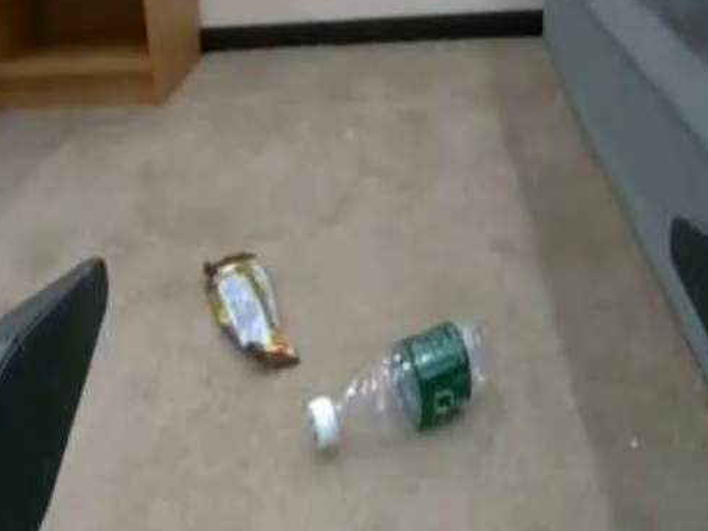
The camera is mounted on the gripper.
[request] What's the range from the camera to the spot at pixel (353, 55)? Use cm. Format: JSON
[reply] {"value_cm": 161.7}
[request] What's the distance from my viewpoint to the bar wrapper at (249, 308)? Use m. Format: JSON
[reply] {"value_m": 0.797}
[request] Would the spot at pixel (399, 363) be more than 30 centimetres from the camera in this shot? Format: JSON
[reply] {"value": true}
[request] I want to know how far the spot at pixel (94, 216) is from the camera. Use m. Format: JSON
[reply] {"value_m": 1.048}
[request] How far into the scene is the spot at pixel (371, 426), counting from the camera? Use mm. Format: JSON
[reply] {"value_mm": 657}
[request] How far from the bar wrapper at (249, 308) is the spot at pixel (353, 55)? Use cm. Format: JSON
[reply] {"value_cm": 92.0}
